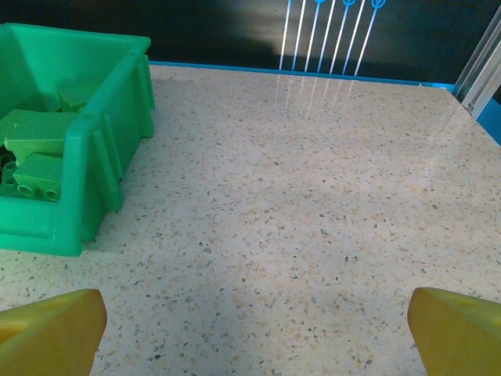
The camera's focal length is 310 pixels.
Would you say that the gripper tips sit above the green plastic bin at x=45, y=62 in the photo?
no
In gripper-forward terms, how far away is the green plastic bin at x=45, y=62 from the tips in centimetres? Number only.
21.5
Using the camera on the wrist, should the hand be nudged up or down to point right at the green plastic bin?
up
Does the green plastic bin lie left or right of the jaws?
left
